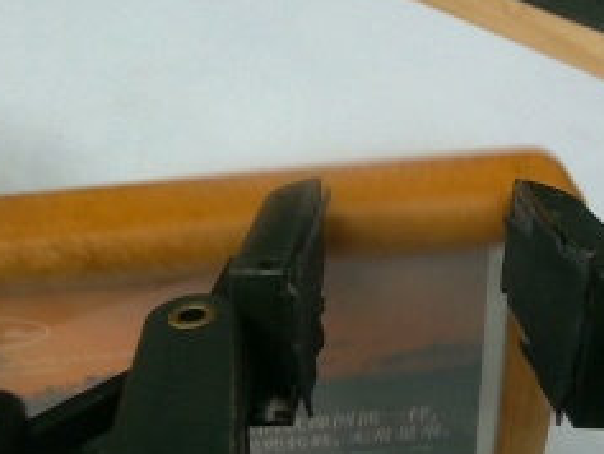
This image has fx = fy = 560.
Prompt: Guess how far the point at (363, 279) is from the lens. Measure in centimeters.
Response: Approximately 12.7 cm.

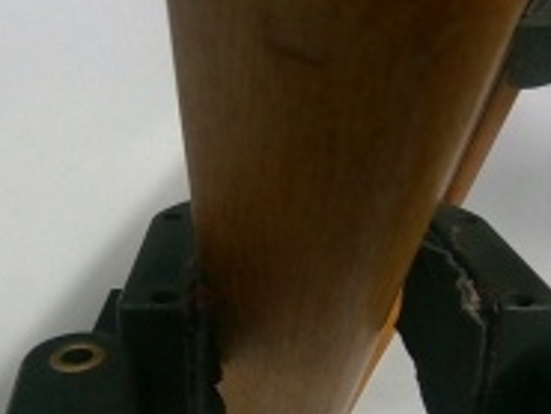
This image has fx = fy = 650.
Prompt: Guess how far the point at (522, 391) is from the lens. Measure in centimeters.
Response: Approximately 7.0 cm.

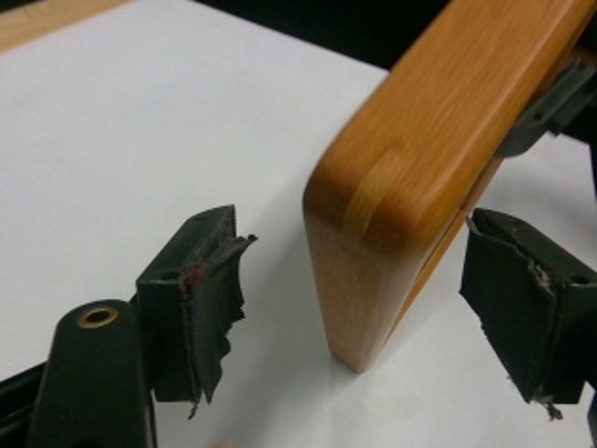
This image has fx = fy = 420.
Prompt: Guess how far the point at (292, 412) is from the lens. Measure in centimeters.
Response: Approximately 19.1 cm.

